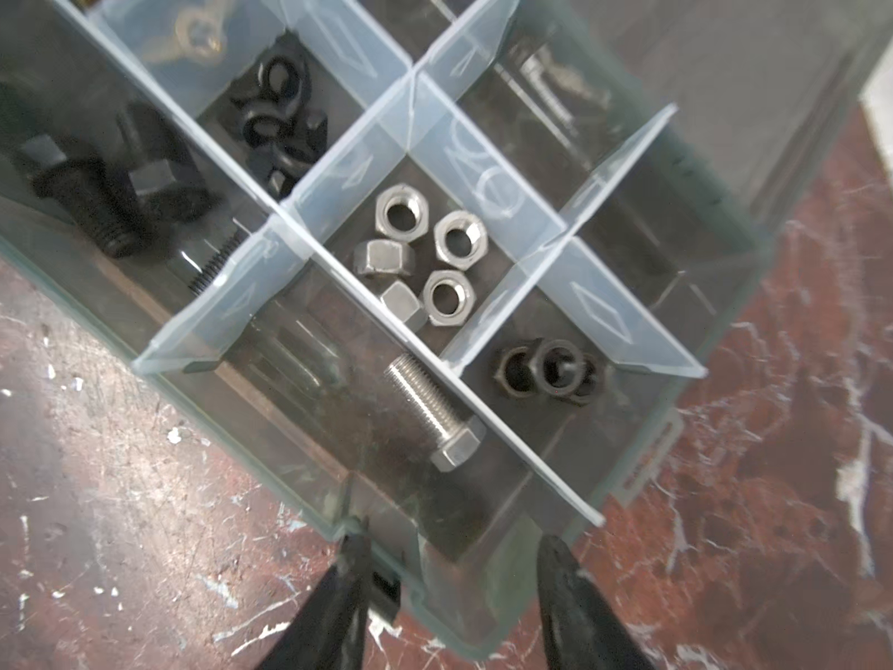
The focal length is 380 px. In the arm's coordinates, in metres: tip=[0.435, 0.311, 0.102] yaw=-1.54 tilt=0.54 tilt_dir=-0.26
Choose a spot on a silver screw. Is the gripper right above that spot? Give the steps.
Silver screw: pixel (458, 436)
Spot straight below the gripper: (414, 461)
Gap right in the picture ≈ 0.016 m
Gap up in the picture ≈ 0.015 m
Picture right, in the arm's axes = (cos(yaw), sin(yaw)) = (cos(-1.54), sin(-1.54)) = (0.031, -1.000)
Picture up, in the arm's axes = (-sin(yaw), cos(yaw)) = (1.000, 0.031)
Move = gap right × picture right + gap up × picture up = 0.016 × (0.031, -1.000) + 0.015 × (1.000, 0.031) = (0.015, -0.016) m
Target = tip + move = (0.435, 0.311) + (0.015, -0.016) = (0.450, 0.295) m
Length of the move = √(0.015² + (-0.016)²) = 0.022 m
Lined up (within 0.02 m)? 0.022 ≥ 0.02, so no
